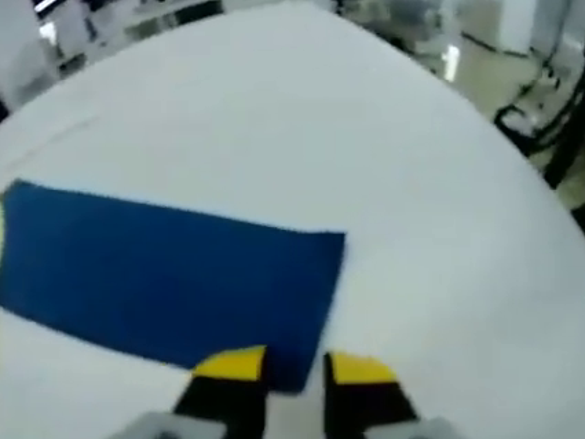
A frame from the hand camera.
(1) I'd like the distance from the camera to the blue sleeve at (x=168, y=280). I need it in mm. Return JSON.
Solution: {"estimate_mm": 157}
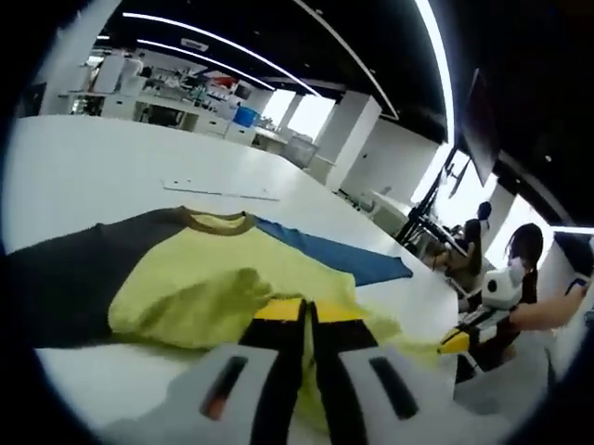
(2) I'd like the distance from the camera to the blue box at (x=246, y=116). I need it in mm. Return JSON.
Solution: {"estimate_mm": 2347}
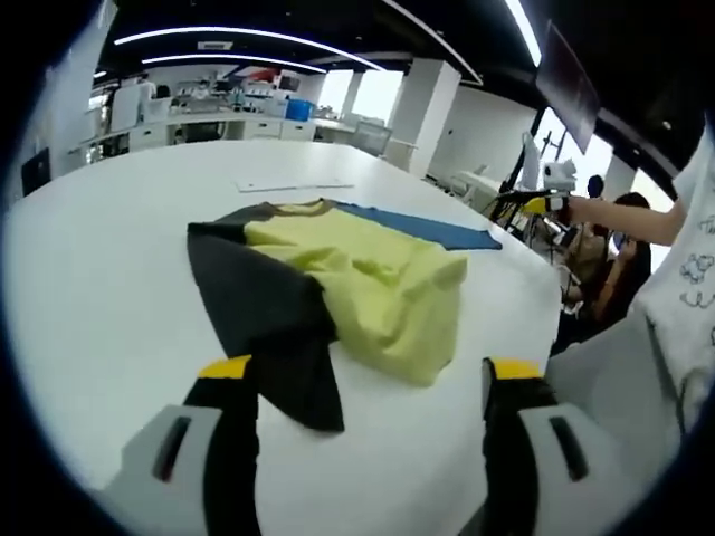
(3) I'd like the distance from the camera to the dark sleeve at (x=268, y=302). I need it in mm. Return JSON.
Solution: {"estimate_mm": 204}
